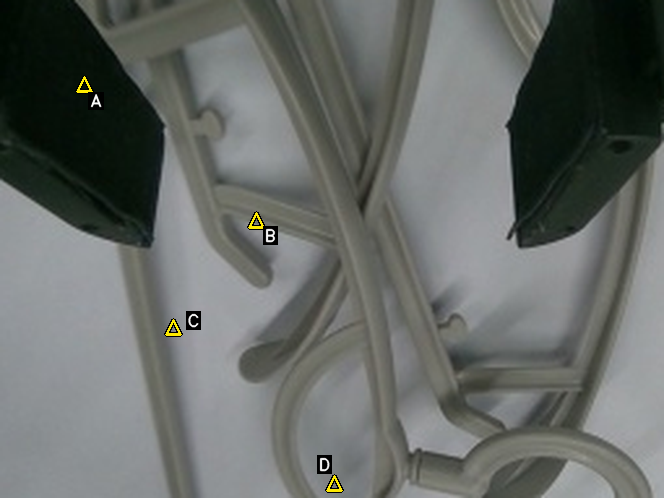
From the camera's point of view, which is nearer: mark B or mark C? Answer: mark B
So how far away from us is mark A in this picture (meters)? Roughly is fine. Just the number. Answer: 0.09
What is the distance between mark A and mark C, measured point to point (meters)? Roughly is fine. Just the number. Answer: 0.15
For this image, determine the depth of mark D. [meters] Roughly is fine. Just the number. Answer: 0.26
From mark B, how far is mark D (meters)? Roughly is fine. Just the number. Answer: 0.14
